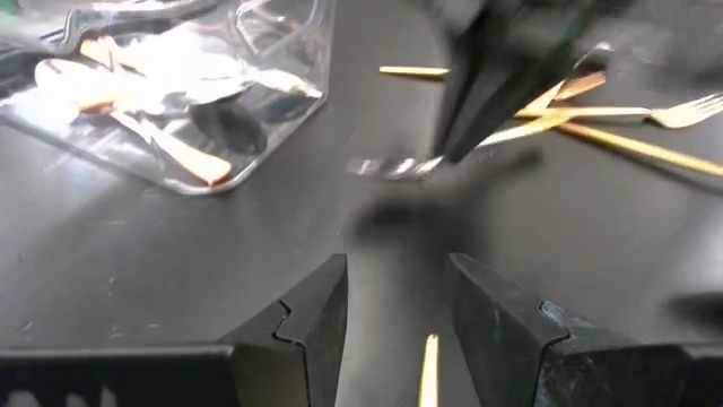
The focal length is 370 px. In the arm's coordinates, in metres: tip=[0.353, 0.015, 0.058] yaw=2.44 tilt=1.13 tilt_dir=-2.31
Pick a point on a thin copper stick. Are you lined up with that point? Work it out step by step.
Thin copper stick: pixel (429, 370)
Where the gripper would land if lowered vertically: (380, 354)
Offset right in the image ≈ 0.020 m
Offset up in the image ≈ -0.005 m
Image right, in the arm's axes = (cos(yaw), sin(yaw)) = (cos(2.44), sin(2.44)) = (-0.764, 0.645)
Image up, in the arm's axes = (-sin(yaw), cos(yaw)) = (-0.645, -0.764)
Move = offset right · image right + offset up · image up = 0.020 · (-0.764, 0.645) + (-0.005) · (-0.645, -0.764) = (-0.012, 0.017) m
New position = tip + move = (0.353, 0.015) + (-0.012, 0.017) = (0.341, 0.032) m
Distance to move = √((-0.012)² + 0.017²) = 0.021 m
Lined up (within 0.02 m)? 0.021 ≥ 0.02, so no
